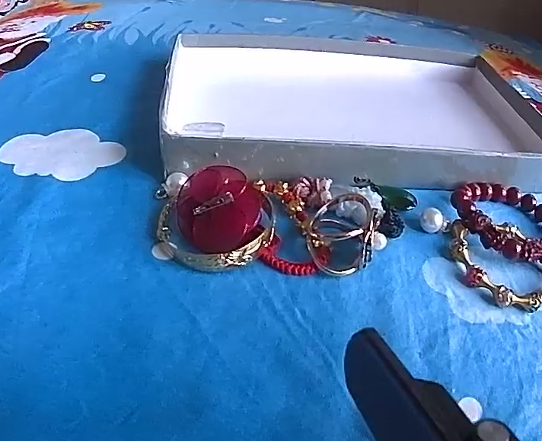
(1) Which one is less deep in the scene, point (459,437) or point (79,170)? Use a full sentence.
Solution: Between point (459,437) and point (79,170), the one more in the foreground is point (459,437).
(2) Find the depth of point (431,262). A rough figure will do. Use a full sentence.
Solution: The range from the camera to point (431,262) is 10 inches.
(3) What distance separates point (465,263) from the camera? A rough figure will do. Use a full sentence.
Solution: The camera sees point (465,263) at a depth of 9 inches.
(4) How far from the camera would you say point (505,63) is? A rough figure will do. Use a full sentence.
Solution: Relative to the camera, point (505,63) sits at a depth of 20 inches.
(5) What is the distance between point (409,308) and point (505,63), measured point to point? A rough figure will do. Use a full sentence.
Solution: The distance separating point (409,308) and point (505,63) is roughly 17 inches.
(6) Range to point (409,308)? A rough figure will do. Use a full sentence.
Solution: Measured from the camera, point (409,308) is 9 inches away.
